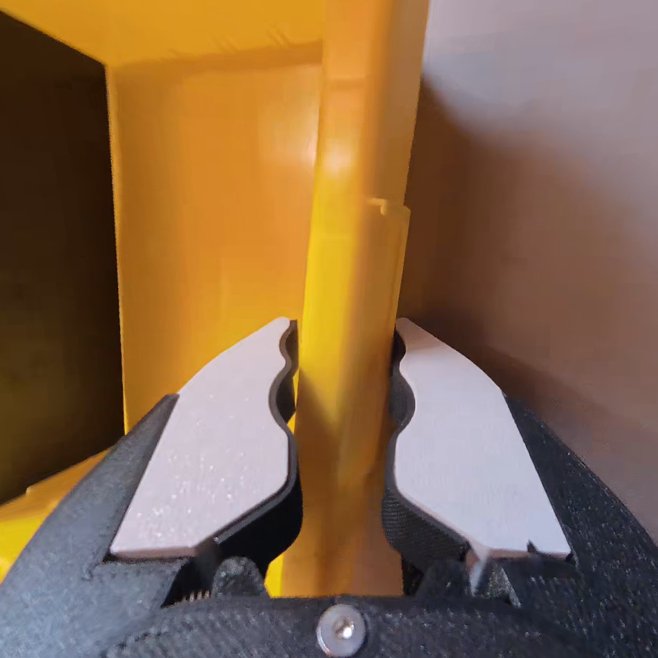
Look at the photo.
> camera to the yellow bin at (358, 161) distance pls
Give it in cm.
9.5
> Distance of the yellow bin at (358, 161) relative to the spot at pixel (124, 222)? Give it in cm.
14.8
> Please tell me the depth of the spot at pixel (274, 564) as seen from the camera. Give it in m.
0.147
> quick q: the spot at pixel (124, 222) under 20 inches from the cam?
yes
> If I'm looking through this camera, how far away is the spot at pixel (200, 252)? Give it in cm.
18.3
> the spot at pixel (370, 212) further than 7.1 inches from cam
no
